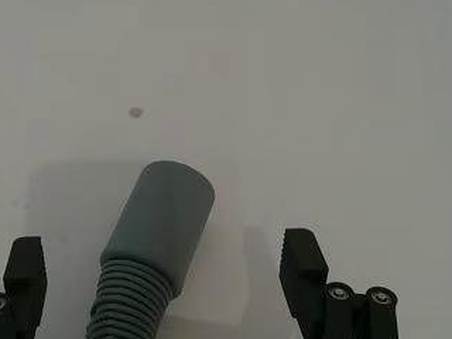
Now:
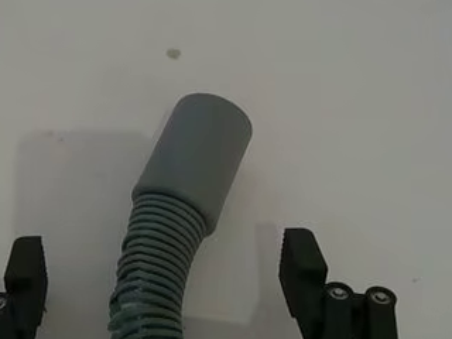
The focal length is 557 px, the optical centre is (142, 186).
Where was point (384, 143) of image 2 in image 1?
[341, 197]
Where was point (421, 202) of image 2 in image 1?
[379, 255]
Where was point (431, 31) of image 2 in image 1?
[382, 81]
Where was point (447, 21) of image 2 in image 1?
[397, 70]
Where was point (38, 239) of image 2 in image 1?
on the gripper
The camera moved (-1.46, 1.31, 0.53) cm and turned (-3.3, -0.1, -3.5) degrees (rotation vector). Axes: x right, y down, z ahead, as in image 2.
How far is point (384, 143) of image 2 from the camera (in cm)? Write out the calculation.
Same point in image 1: (341, 197)
Lens distortion: small
Without the rotation = (341, 197) rotated by (3.3, 0.1, 3.5) degrees = (342, 177)
Shift in x = 342 - 384 = -42 px
Pixels from centre = 342 - 142 = 200 px
Depth = (focal length * move right - pixels from centre * move ahead) / shift = (557 * (-1.46) - 200 * 0.53) / (-42) = (-813.22 - 106) / (-42) = -919.22 / (-42) = 21.9 cm
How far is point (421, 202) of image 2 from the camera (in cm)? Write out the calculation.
Same point in image 1: (379, 255)
Lens distortion: small
Without the rotation = (379, 255) rotated by (3.3, 0.1, 3.5) degrees = (375, 237)
Shift in x = 375 - 421 = -46 px
Pixels from centre = 375 - 142 = 233 px
Depth = (focal length * move right - pixels from centre * move ahead) / shift = (557 * (-1.46) - 233 * 0.53) / (-46) = (-813.22 - 123.49) / (-46) = -936.71 / (-46) = 20.4 cm
